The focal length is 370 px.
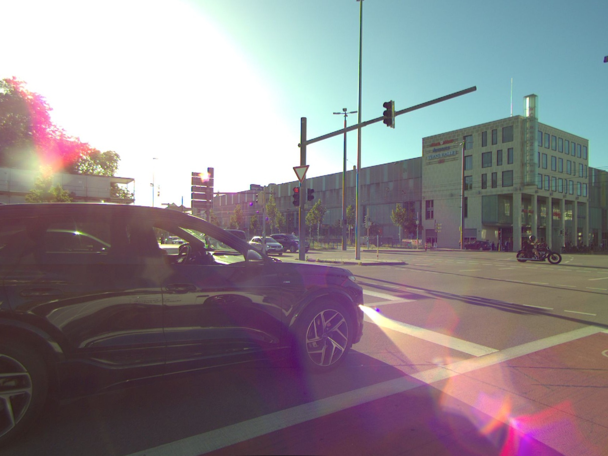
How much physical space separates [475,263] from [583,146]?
7637 centimetres

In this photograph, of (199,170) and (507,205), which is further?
(507,205)

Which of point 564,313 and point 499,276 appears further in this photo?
point 499,276

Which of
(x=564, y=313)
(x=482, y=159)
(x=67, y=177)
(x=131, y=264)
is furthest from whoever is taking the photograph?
(x=482, y=159)

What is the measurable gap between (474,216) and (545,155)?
53.0ft

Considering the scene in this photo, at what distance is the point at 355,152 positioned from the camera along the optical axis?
2003 centimetres

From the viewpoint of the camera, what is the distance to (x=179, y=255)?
468cm

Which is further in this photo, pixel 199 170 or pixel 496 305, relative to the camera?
pixel 199 170

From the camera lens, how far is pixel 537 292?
957 centimetres

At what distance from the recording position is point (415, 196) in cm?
7660

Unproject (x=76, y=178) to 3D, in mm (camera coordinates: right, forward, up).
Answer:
(-26829, 42688, 5658)

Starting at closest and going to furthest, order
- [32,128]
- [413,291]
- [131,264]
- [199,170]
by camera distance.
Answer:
1. [131,264]
2. [413,291]
3. [199,170]
4. [32,128]

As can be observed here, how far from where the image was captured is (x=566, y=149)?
239ft

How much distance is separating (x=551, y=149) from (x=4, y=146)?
86831 millimetres

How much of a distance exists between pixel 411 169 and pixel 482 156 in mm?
14219

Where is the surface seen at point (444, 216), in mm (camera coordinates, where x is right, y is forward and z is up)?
(25998, 71372, 2125)

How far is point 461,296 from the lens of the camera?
880 cm

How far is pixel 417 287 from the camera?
989 centimetres

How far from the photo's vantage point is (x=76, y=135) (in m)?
61.2

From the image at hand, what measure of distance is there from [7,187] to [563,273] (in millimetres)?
47636

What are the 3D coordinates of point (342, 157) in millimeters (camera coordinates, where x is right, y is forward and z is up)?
(4165, 41041, 7339)

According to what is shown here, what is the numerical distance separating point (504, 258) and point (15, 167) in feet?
154

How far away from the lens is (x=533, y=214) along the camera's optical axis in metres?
65.2
